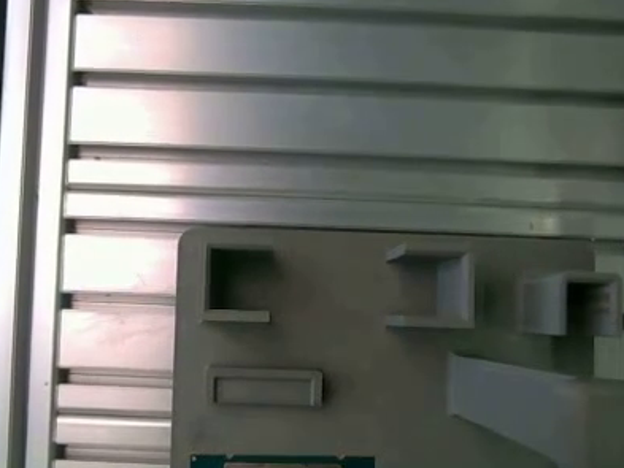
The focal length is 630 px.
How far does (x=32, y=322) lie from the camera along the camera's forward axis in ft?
1.050

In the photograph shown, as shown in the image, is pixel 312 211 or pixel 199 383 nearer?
pixel 199 383

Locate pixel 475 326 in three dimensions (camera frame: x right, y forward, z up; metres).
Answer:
(0.084, 0.335, -0.048)

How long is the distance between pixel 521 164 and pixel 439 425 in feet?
0.481

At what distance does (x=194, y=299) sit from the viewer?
321 millimetres

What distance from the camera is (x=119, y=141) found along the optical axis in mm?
335

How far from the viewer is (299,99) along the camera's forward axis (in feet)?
1.139

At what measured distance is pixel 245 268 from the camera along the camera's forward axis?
1.069ft

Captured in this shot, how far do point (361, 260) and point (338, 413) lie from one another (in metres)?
0.080

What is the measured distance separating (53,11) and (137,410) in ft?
0.720

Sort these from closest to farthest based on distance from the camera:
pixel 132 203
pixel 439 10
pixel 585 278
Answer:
pixel 585 278 < pixel 132 203 < pixel 439 10

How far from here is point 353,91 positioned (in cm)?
35.1

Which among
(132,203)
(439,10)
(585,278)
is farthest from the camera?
(439,10)

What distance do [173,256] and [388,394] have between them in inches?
5.23

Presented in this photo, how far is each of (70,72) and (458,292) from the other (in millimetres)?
232

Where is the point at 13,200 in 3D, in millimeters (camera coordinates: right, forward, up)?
(-159, 323, 18)

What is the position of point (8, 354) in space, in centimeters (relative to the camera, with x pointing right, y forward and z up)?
(-15.9, 31.3, -6.3)

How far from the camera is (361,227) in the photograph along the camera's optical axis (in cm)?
34.2

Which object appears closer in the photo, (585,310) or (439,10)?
(585,310)

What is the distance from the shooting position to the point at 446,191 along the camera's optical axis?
13.76 inches

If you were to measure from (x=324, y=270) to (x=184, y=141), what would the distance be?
0.332ft

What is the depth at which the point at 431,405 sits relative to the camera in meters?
0.327
